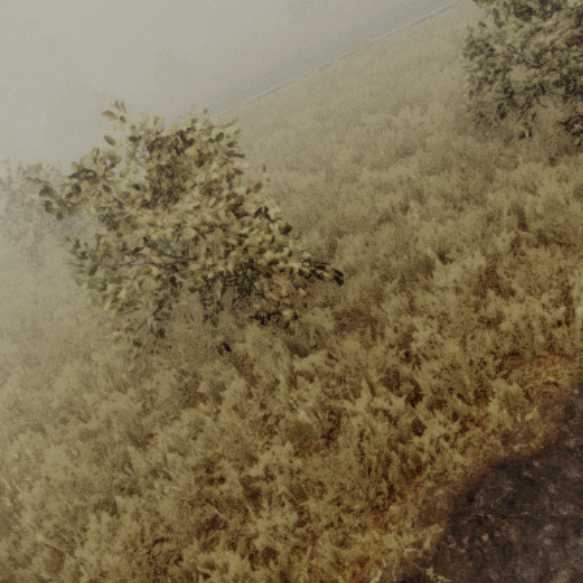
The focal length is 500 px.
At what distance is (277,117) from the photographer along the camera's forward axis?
14185 mm

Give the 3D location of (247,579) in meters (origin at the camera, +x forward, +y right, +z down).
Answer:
(3.40, -0.29, 1.82)

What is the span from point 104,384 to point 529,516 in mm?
4640

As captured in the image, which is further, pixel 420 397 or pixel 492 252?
pixel 492 252

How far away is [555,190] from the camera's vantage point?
17.7 feet

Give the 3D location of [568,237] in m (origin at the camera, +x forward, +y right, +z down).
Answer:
(5.40, 2.91, -0.61)

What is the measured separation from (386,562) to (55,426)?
4.57 meters

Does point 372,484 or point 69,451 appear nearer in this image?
point 372,484

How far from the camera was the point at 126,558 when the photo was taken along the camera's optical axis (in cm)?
395

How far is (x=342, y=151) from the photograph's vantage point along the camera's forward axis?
28.7ft

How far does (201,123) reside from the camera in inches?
197

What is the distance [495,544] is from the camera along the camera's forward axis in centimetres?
350

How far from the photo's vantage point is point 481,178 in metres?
6.28

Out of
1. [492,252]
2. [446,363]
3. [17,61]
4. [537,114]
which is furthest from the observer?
[17,61]

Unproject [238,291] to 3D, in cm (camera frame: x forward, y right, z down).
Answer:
(641, -70, -3)

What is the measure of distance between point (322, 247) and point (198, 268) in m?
2.43

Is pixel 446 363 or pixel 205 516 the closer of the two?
pixel 446 363

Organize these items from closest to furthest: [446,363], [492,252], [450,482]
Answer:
[450,482] < [446,363] < [492,252]

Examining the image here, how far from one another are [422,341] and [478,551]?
1649 millimetres
